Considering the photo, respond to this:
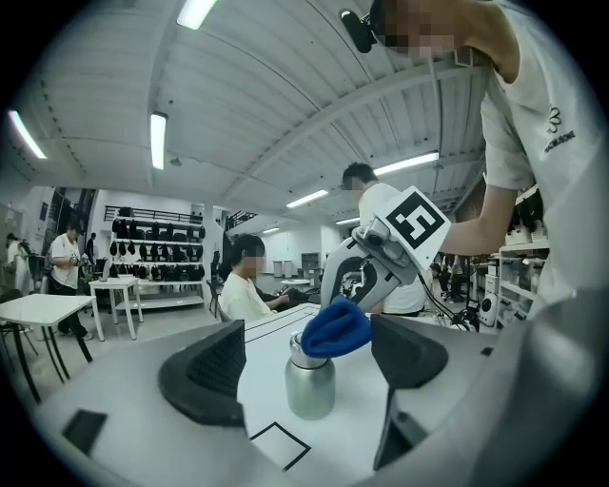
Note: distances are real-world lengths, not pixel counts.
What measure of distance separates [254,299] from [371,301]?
712 millimetres

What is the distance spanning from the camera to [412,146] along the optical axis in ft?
5.86

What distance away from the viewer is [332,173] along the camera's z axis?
282.2 centimetres

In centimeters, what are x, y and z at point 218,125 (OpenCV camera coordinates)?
(-118.1, -164.7, 140.7)

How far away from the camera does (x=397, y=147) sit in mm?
1908

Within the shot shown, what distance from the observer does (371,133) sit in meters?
1.71

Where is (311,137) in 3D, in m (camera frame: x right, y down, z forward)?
(0.088, -1.648, 1.851)

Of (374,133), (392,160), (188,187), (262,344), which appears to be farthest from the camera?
(188,187)

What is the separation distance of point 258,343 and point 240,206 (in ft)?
13.74

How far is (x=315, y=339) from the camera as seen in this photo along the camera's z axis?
0.352 feet

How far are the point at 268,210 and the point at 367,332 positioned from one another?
4.74 metres

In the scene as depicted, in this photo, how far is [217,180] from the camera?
2747mm

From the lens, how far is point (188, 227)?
2502mm

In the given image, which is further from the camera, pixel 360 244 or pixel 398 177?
pixel 398 177

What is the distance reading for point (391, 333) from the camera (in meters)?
0.07

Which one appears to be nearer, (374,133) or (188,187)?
(374,133)

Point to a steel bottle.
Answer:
(310, 382)

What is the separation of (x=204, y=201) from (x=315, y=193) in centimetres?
282.8
